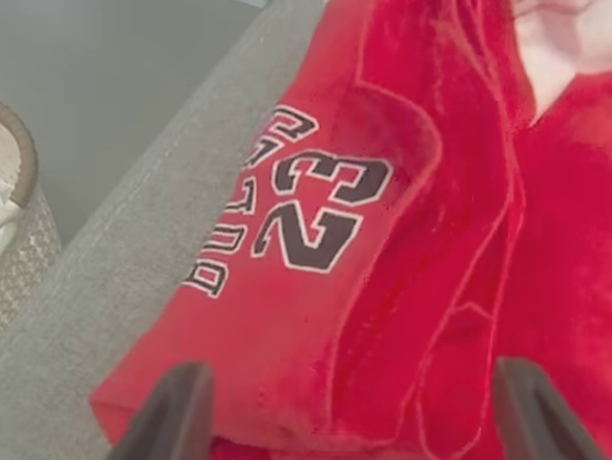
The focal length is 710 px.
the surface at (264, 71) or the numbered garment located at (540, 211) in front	numbered garment located at (540, 211)
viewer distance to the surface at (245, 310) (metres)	0.136
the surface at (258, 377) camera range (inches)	4.8
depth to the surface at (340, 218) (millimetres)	138
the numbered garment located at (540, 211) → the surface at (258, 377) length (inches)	2.7
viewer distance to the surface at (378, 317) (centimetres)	12.7
